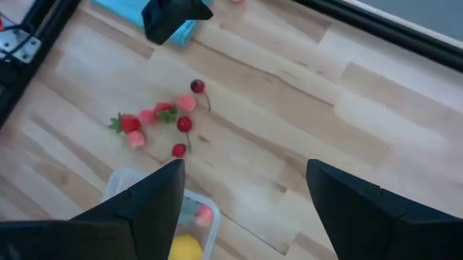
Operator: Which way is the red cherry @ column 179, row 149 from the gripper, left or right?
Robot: left
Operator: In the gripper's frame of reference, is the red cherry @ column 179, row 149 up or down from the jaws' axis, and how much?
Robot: down 103 millimeters
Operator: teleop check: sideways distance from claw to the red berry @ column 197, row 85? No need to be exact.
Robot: left 65 millimeters
